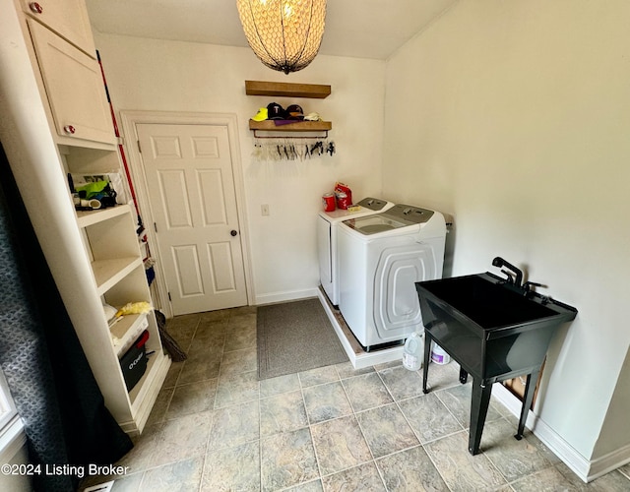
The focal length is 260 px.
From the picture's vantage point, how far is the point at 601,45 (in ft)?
3.25

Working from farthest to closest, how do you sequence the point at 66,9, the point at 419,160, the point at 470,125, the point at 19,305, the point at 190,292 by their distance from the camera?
the point at 190,292
the point at 419,160
the point at 470,125
the point at 66,9
the point at 19,305

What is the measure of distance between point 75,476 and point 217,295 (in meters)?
1.67

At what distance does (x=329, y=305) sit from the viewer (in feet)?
8.54

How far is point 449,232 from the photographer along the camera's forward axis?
1.93 metres

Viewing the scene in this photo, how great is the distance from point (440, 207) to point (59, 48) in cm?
232

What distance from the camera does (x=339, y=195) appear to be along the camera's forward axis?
261cm

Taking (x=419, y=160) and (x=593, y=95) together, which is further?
(x=419, y=160)

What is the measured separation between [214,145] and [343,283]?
1.73 meters

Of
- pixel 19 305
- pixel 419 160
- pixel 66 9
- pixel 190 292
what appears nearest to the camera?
pixel 19 305

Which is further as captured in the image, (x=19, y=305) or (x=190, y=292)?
(x=190, y=292)

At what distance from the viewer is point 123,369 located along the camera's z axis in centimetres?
148

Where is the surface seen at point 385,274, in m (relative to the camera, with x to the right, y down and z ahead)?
(0.49, 0.19, 1.78)

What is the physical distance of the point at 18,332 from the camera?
99cm

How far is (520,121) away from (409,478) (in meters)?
1.85

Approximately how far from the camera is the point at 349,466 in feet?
4.15

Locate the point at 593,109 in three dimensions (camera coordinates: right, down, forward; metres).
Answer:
(1.11, -0.54, 1.03)

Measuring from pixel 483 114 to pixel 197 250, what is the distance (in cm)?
259

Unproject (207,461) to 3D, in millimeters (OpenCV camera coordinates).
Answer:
(-549, 1101, 1313)

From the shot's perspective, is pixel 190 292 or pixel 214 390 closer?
pixel 214 390

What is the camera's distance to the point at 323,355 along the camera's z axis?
6.73 feet

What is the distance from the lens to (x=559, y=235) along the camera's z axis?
119 cm

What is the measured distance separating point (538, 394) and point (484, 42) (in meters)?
1.99
